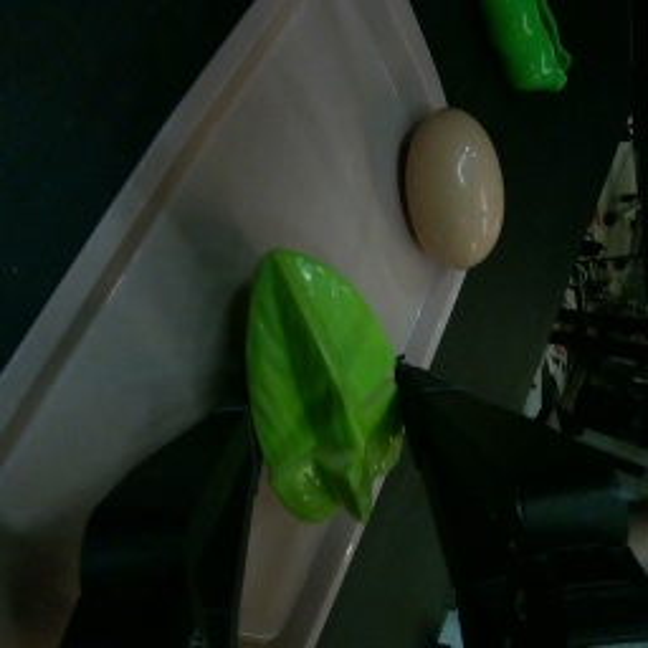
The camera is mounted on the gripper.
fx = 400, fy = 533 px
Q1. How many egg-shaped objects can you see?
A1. One

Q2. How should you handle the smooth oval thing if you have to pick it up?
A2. Gently, so it doesn't slip or crack

Q3. Does the spot at (74, 239) sit beyond the 20 cm mark from the camera?
A3. Nope.

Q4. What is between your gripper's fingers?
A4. A shiny green leaf-shaped object

Q5. Please tell me the depth of the spot at (251, 246) as seen from the camera. I need it in centimetres. Digits only.
A5. 14.5

Q6. Tell which is farther away: the spot at (492, 180) or the salmon-pink plate @ (256, 155).
A6. spot at (492, 180)

